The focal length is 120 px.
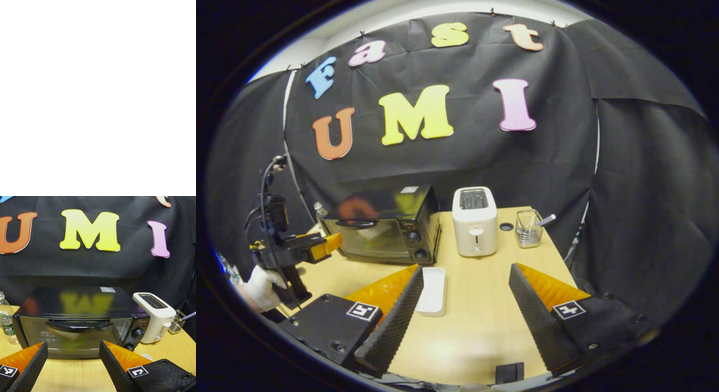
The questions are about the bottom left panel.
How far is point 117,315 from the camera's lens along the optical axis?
258 millimetres

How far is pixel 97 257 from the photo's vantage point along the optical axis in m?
0.637

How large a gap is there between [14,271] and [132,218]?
0.837m

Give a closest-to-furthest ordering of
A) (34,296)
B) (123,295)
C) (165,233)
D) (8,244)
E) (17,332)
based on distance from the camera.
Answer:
1. (17,332)
2. (34,296)
3. (123,295)
4. (8,244)
5. (165,233)

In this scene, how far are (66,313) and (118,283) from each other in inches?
20.38

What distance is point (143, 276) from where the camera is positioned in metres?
0.720

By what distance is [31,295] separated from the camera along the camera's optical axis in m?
0.301

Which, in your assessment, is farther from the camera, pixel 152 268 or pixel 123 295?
pixel 152 268

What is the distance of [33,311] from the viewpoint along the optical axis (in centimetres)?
23.1

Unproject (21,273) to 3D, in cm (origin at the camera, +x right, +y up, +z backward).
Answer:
(-43.2, 13.6, -56.3)

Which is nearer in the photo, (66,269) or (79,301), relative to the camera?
(79,301)

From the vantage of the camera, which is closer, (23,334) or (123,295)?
(23,334)

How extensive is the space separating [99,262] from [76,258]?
133mm

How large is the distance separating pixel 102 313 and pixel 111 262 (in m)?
0.481

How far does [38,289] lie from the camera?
1.149 ft

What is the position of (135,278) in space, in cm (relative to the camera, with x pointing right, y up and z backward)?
(24.1, 11.2, -71.6)

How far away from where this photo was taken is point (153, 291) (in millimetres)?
778

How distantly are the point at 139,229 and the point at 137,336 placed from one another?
2.321 ft

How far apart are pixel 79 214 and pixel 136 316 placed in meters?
0.666

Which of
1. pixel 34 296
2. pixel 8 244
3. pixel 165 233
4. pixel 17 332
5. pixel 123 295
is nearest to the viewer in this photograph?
pixel 17 332

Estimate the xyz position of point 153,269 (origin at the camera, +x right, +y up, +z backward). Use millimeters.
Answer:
(382, 184, -716)

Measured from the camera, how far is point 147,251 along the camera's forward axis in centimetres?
67.4

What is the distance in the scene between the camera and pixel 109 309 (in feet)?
0.914
